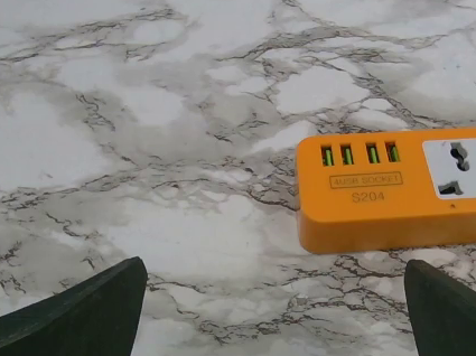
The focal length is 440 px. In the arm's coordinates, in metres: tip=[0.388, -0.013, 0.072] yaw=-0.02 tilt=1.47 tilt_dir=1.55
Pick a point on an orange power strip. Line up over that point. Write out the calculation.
Orange power strip: at (378, 191)
Going straight down, the gripper lands at: (278, 329)
Offset right in the image ≈ 0.045 m
Offset up in the image ≈ 0.051 m
Image right, in the arm's axes = (cos(yaw), sin(yaw)) = (cos(-0.02), sin(-0.02)) = (1.000, -0.020)
Image up, in the arm's axes = (-sin(yaw), cos(yaw)) = (0.020, 1.000)
Move = offset right × image right + offset up × image up = 0.045 × (1.000, -0.020) + 0.051 × (0.020, 1.000) = (0.046, 0.050) m
Target = tip + move = (0.388, -0.013) + (0.046, 0.050) = (0.434, 0.037) m
Distance to move = √(0.046² + 0.050²) = 0.068 m
Lined up before moving (within 0.02 m)? 0.068 ≥ 0.02, so no
